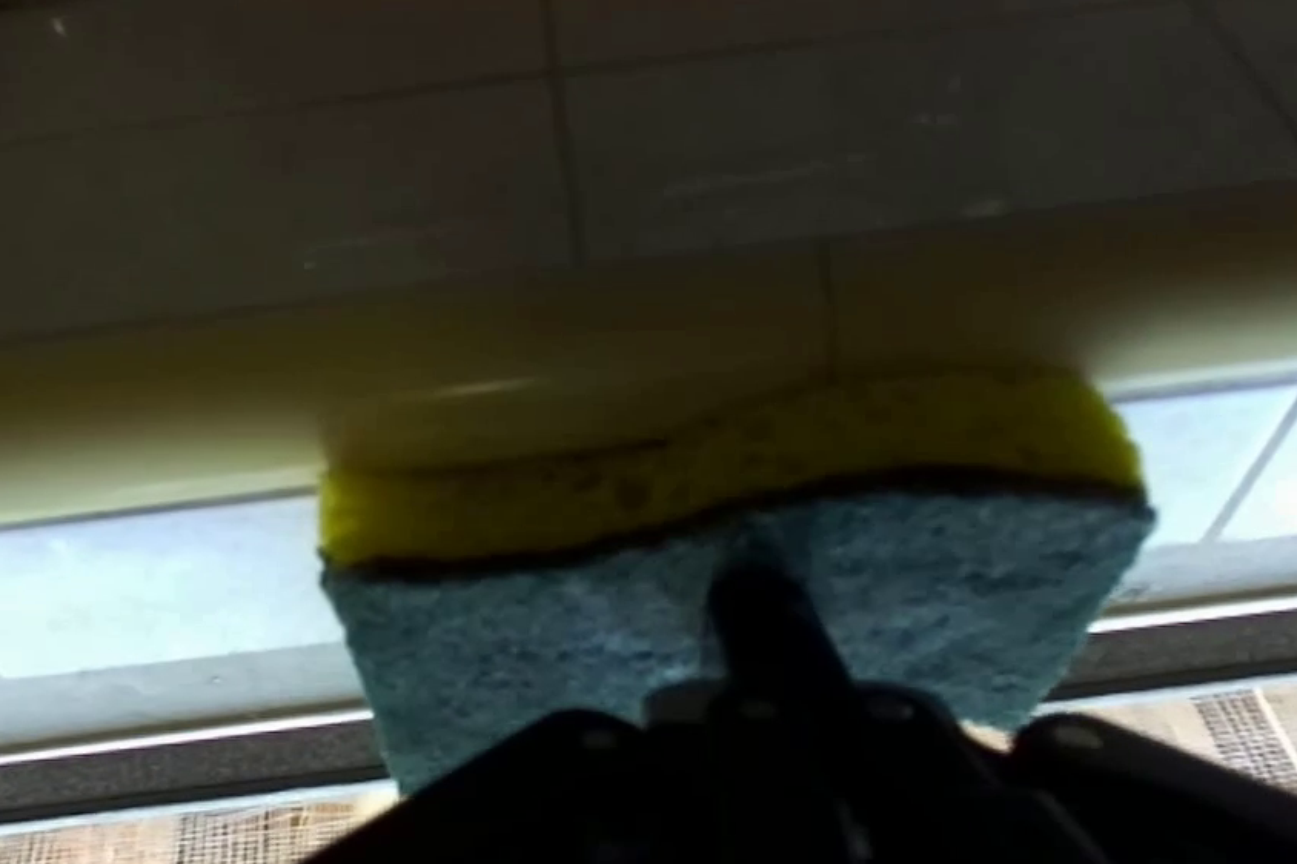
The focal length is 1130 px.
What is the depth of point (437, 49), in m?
0.200
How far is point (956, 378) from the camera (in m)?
0.159
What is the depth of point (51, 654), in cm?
19.8
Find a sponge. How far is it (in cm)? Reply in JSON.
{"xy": [938, 491], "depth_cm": 15.2}
